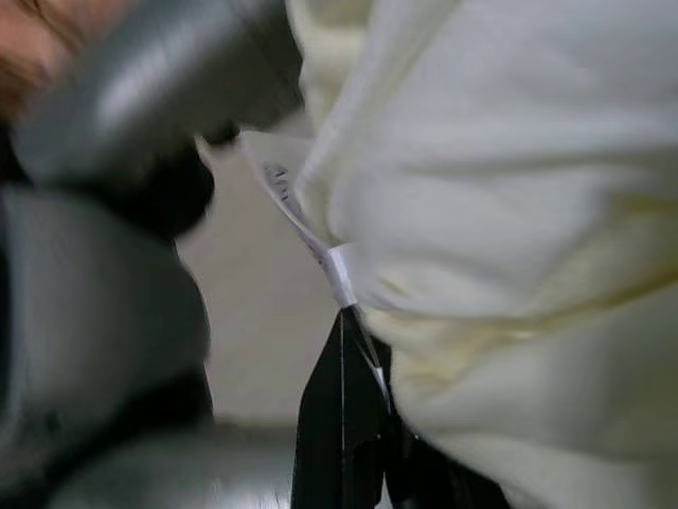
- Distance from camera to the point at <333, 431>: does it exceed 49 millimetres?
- Yes.
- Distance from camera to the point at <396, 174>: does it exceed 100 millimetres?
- No.
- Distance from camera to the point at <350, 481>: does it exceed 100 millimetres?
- No.
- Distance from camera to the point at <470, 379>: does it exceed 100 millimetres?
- No.
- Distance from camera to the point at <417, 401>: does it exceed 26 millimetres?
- Yes.
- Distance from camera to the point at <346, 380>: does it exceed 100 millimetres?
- No.
